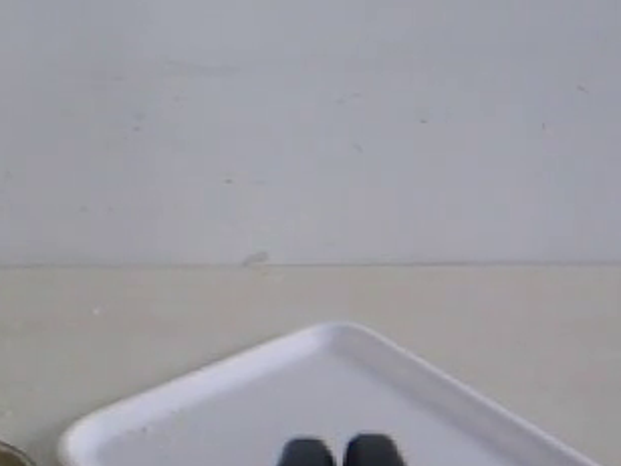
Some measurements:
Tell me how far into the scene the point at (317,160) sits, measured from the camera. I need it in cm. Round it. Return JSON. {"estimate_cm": 69}
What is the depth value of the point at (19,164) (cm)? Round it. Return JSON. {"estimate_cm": 74}
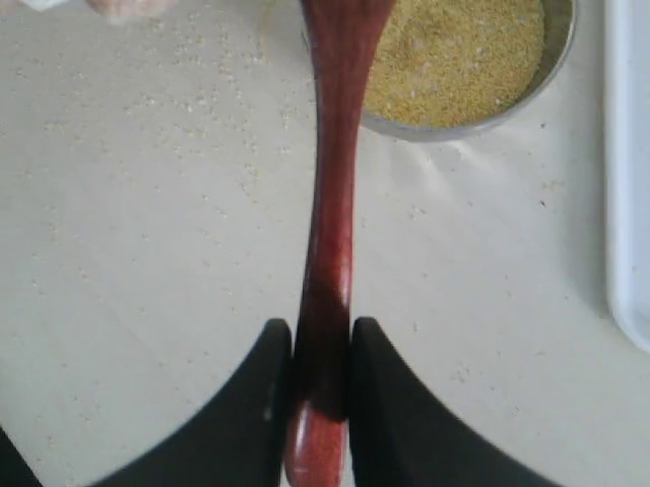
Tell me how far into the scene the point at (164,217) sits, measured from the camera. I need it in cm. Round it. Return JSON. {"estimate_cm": 30}
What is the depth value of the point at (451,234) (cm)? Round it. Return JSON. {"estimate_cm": 30}
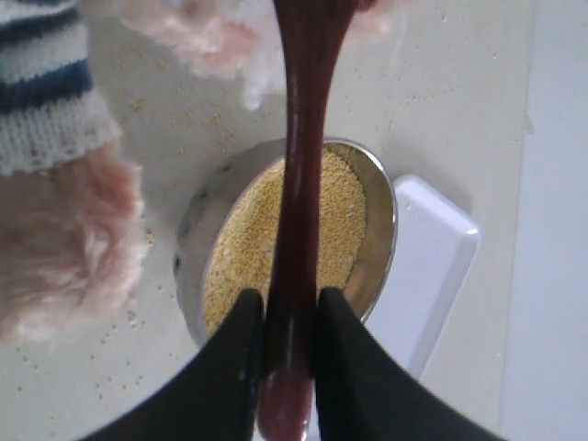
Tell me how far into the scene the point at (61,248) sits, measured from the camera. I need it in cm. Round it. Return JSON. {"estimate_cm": 10}
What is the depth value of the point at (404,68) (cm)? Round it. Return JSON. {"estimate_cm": 35}
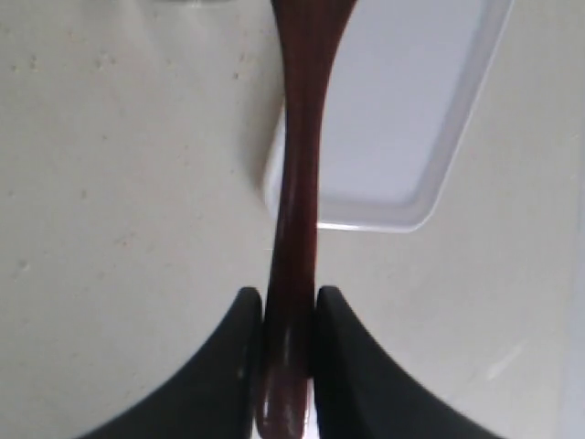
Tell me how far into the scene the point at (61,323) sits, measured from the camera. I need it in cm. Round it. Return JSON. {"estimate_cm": 26}
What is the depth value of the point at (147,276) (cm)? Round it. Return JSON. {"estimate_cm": 28}
